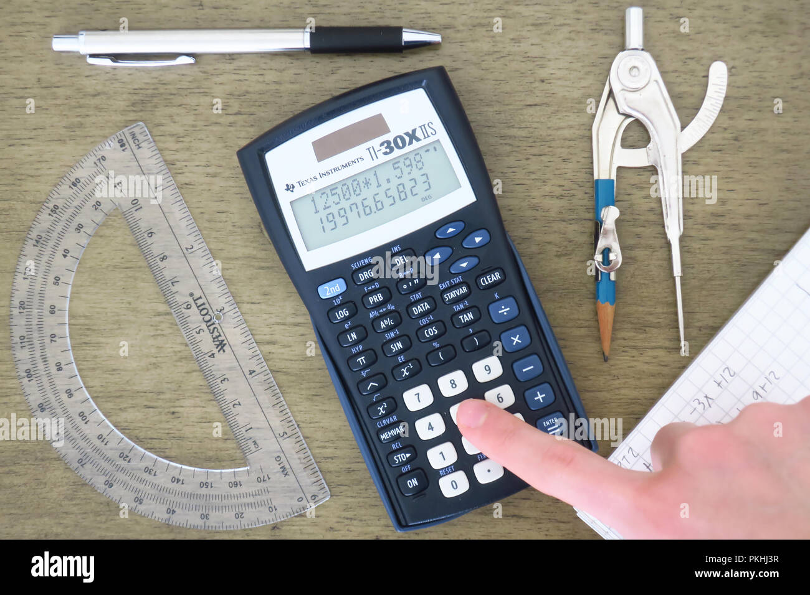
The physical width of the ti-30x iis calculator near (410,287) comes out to 3 in.
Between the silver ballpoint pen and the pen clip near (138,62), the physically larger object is the silver ballpoint pen.
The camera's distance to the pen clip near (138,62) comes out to 11 in.
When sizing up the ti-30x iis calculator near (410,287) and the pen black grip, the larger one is the ti-30x iis calculator.
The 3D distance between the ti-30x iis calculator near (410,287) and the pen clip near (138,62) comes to 5 in.
